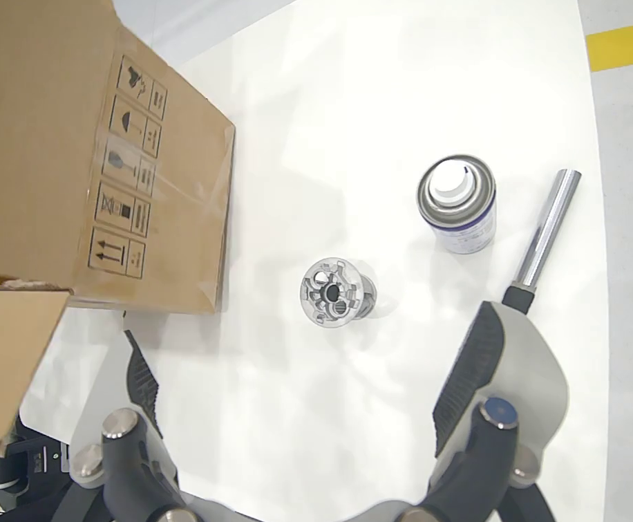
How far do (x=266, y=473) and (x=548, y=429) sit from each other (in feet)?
1.168

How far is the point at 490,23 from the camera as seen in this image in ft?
0.954

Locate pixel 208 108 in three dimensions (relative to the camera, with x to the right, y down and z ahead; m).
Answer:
(-0.125, -0.169, 0.385)

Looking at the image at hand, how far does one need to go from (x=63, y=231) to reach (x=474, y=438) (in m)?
0.307

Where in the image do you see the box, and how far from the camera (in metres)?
[56,155], 0.252 metres

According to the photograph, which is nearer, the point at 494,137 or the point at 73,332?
the point at 494,137

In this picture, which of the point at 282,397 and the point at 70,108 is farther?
the point at 282,397

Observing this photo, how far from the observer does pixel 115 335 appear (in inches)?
20.15

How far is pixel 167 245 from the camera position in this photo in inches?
13.41

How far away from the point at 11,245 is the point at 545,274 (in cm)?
39.0

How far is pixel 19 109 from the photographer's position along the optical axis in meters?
0.227

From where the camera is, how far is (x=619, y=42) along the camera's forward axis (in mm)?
774

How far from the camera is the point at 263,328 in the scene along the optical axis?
371 millimetres

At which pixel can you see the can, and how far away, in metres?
[458, 202], 0.192 metres

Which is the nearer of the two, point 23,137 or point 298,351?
point 23,137

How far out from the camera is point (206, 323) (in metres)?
0.417

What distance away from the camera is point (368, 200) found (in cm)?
32.7

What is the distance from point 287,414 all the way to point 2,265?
277mm

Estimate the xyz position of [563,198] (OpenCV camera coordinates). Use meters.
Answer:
(0.180, -0.044, 0.242)

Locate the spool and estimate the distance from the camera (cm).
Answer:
[334,290], 27.5 cm
